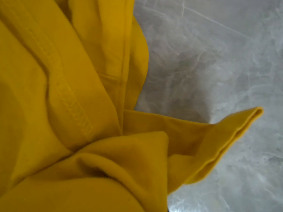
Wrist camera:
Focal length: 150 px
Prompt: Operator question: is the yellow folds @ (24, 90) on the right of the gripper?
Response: No.

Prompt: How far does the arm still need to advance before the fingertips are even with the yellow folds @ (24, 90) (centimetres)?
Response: The along-axis distance from the fingertips to the yellow folds @ (24, 90) works out to 1.5 centimetres.

